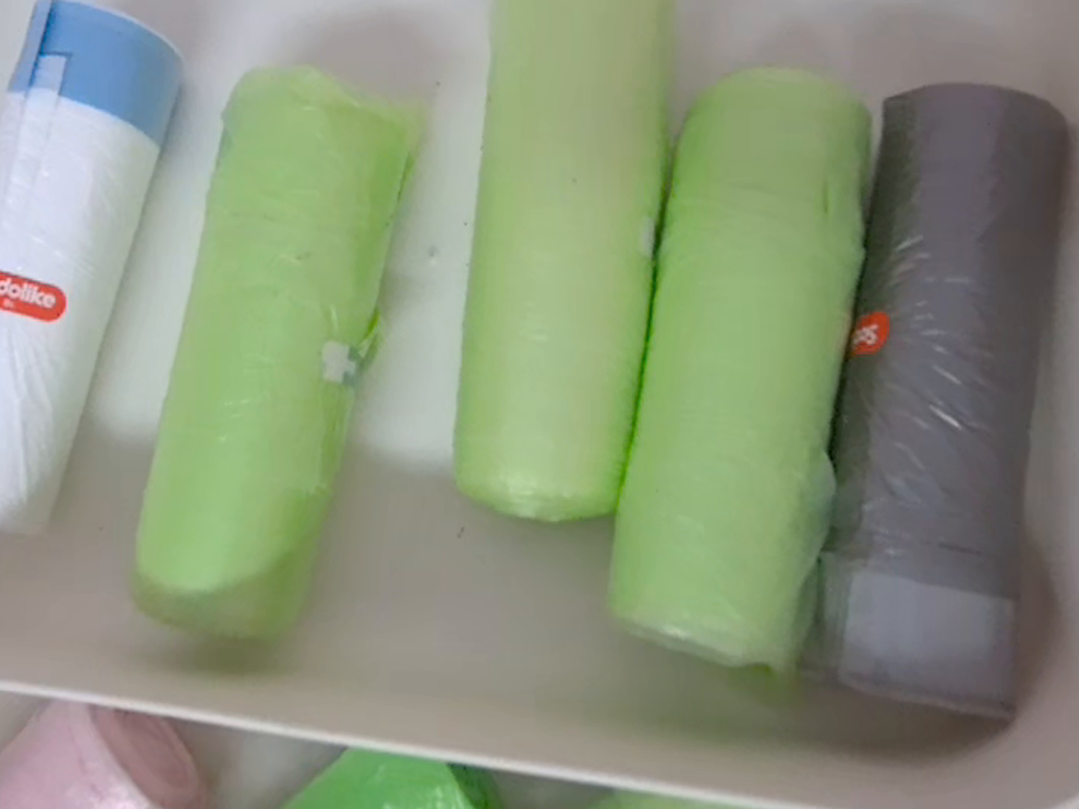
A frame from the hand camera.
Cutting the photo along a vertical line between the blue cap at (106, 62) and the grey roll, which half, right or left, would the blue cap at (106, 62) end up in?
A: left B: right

A

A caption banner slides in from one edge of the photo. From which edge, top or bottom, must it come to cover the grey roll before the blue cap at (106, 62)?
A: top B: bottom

B

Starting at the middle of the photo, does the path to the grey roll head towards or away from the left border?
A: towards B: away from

B

